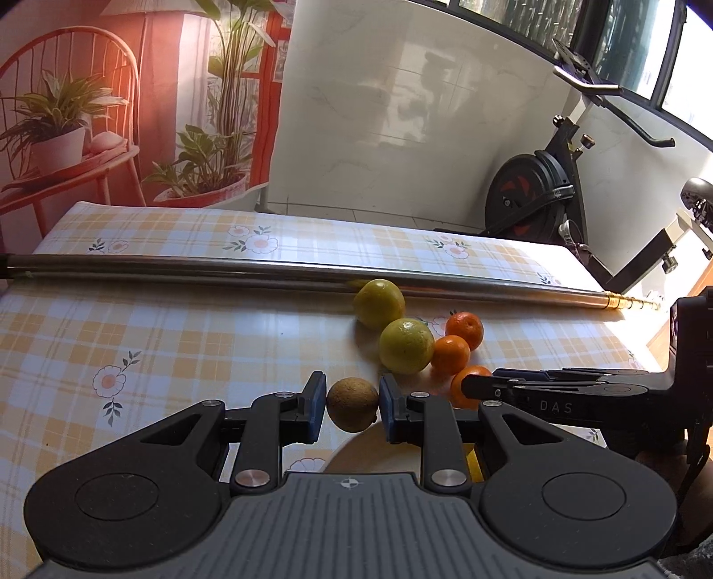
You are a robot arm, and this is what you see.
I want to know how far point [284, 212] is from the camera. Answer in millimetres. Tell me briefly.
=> Somewhere near 1388 millimeters.
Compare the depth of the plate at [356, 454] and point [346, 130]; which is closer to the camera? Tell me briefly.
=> The plate at [356, 454].
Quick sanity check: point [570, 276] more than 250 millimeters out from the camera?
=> Yes.
